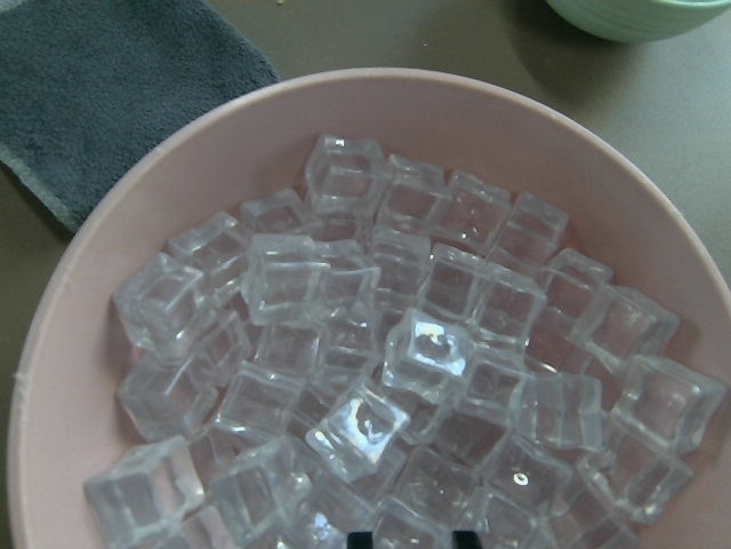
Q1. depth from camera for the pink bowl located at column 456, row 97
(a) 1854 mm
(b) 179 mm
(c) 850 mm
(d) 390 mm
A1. b

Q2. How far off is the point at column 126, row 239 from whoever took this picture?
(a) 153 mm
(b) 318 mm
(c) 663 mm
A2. a

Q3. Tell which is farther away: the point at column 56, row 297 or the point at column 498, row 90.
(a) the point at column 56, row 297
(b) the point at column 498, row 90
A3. b

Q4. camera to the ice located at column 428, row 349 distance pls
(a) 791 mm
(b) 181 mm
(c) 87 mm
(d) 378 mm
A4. b

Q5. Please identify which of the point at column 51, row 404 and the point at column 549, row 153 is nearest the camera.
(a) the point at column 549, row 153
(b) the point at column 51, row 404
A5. b

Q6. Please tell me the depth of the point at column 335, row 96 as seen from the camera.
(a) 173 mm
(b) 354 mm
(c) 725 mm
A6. a

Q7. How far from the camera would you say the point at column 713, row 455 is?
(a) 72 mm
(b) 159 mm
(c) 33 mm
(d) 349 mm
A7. b

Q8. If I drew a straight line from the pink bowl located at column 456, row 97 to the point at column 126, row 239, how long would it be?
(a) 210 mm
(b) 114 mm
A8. b

